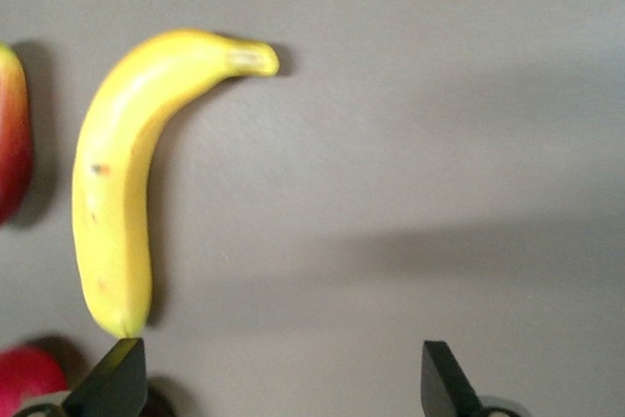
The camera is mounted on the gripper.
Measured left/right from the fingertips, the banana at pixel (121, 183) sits 9.3 cm left.
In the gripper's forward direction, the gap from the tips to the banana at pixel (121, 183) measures 9.4 cm.
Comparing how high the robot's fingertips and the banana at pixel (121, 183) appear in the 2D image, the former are lower.
